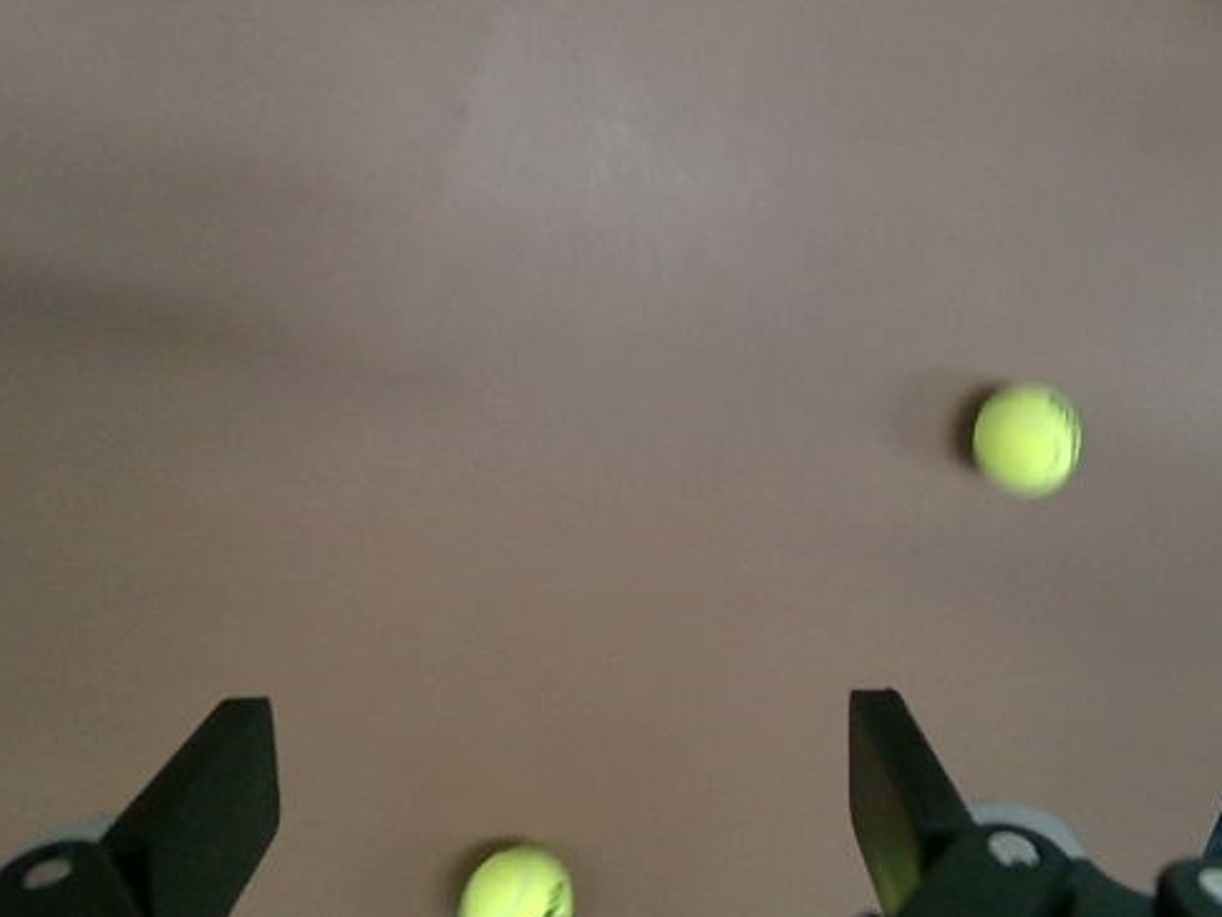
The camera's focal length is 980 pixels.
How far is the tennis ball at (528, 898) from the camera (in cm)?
62.6
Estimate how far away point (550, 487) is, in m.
0.603
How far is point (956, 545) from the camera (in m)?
0.685
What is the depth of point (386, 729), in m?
0.610
